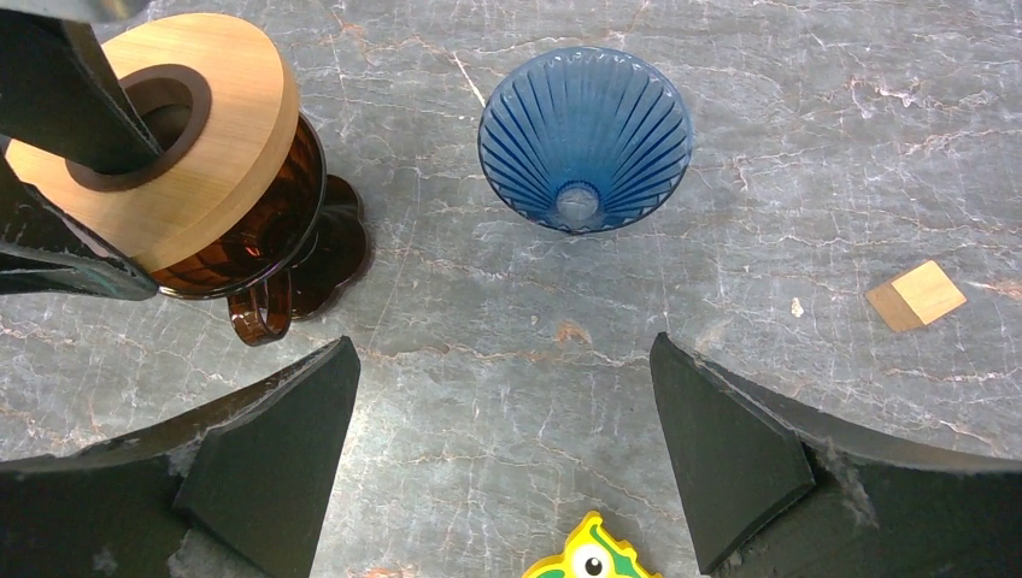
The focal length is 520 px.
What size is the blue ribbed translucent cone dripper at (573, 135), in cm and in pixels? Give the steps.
Physical size: about 9.5 cm
Endpoints: (483, 110), (686, 168)
Size in the image = sqrt((686 - 483)^2 + (168 - 110)^2) = 211 px
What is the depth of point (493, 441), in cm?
28.0
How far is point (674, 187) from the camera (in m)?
0.221
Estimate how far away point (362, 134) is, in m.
0.334
